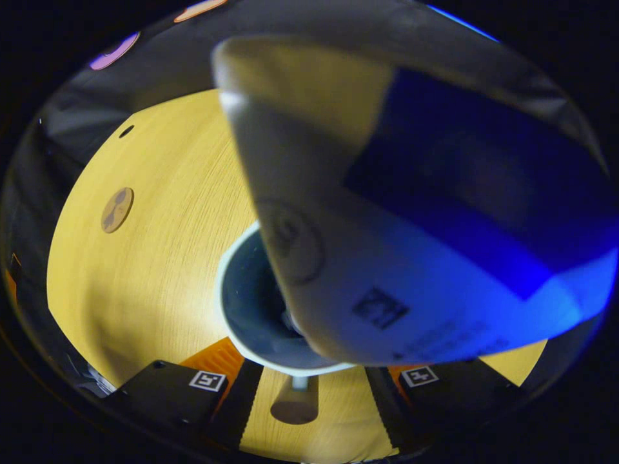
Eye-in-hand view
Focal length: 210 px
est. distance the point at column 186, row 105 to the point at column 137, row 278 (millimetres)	432
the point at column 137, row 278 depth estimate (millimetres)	186
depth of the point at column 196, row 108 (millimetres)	314
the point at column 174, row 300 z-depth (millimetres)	176
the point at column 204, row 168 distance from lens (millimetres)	240
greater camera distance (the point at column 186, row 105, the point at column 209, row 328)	point at column 186, row 105
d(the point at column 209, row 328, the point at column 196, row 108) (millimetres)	454
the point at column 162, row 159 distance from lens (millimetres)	258
